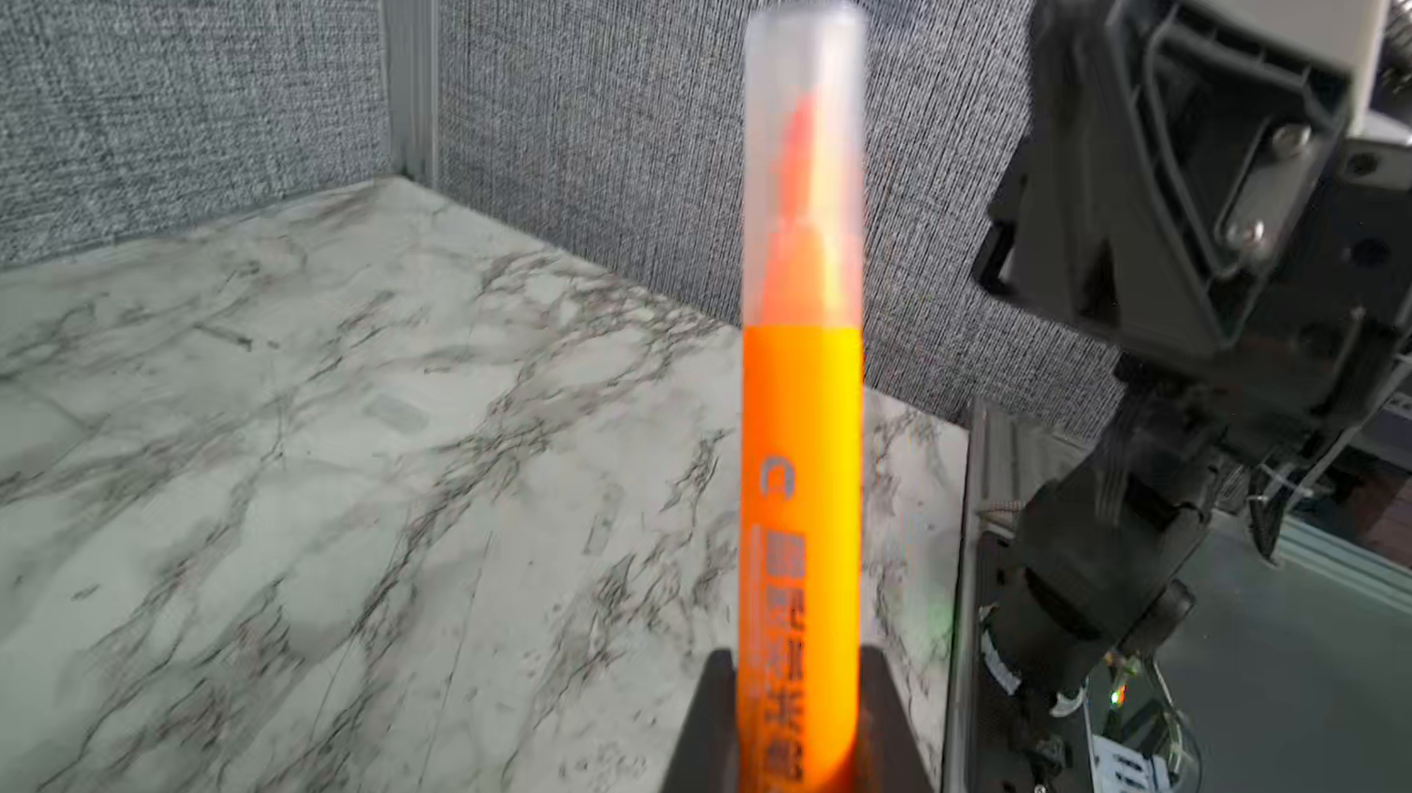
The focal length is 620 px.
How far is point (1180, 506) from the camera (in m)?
0.319
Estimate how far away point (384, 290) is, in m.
0.540
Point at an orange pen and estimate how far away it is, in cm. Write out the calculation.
Position in the image: (801, 530)
Edge pixels: (741, 435), (863, 437)
Size in pixels = √((863 - 741)² + (437 - 435)²) = 122 px
True size ≈ 1.4 cm
Depth = focal length × true size / size in pixels = 620 × 1.4 / 122 = 7.1 cm
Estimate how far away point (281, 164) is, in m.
0.639
